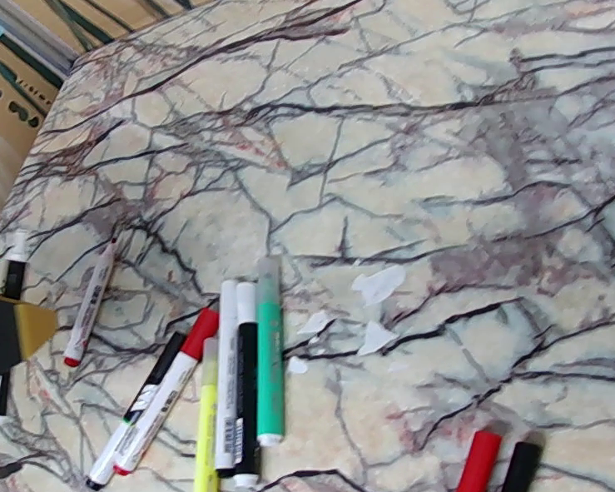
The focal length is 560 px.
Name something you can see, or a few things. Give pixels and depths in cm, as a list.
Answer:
- pens (246, 386): 35.6 cm
- red cap (478, 467): 25.8 cm

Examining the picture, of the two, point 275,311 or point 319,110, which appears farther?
point 319,110

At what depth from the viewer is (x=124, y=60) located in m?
0.707

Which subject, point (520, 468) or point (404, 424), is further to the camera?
point (404, 424)

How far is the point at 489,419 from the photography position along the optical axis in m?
0.281

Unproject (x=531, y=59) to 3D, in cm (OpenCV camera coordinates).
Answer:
(17.0, -13.2, 36.7)

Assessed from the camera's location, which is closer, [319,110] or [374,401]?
[374,401]

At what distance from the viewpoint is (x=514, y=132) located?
1.151ft

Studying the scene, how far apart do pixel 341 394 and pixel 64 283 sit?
0.345 metres

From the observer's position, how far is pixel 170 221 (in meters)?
0.495

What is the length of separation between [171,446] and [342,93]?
1.010 ft

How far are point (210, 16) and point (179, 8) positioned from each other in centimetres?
11.3

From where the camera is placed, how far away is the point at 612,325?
266 millimetres

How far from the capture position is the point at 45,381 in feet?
1.594

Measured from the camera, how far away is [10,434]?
1.568 ft

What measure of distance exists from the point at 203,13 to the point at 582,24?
46.4 centimetres

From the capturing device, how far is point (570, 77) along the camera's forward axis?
34.3cm

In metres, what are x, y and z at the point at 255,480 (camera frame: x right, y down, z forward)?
(-0.027, 0.146, 0.327)
